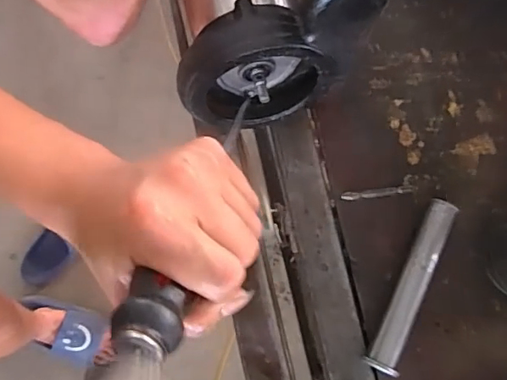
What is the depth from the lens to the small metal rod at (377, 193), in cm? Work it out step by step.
Edges: (339, 198), (415, 189)
Physical size parallel to the image plane ~ 6.3 cm
Size in the image = sqrt((415 - 339)**2 + (198 - 189)**2) = 77 px
Focal length ~ 490 px
Depth = focal length * physical size / size in the image = 490 * 6.3 / 77 = 40.1 cm
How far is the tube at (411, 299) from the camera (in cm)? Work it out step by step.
Edges: (443, 200), (378, 371)
Physical size parallel to the image plane ~ 14.4 cm
Size in the image = sqrt((443 - 378)**2 + (371 - 200)**2) = 183 px
Depth = focal length * physical size / size in the image = 490 * 14.4 / 183 = 38.6 cm
